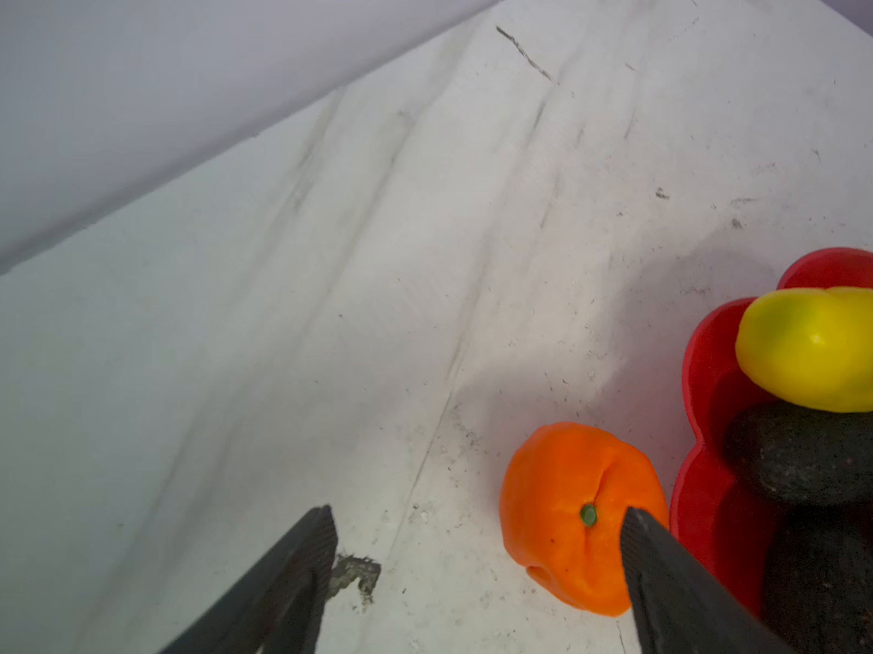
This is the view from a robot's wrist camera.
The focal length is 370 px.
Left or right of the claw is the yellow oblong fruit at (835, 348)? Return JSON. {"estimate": "right"}
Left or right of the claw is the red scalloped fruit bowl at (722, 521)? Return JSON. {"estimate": "right"}
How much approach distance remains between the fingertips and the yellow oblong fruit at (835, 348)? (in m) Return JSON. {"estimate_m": 0.065}
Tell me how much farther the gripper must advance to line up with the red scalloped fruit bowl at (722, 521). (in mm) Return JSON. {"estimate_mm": 68}
